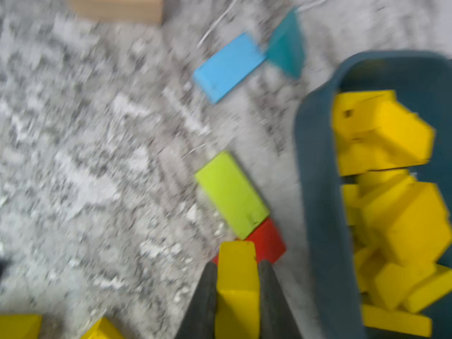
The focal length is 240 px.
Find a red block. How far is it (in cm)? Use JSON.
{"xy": [270, 240], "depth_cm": 19.2}
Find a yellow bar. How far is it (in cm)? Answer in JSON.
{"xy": [236, 298], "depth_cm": 7.2}
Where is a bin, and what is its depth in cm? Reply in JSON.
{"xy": [320, 192], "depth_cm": 18.0}
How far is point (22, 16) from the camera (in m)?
0.17
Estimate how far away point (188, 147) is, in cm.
19.5
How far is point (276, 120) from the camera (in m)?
0.22
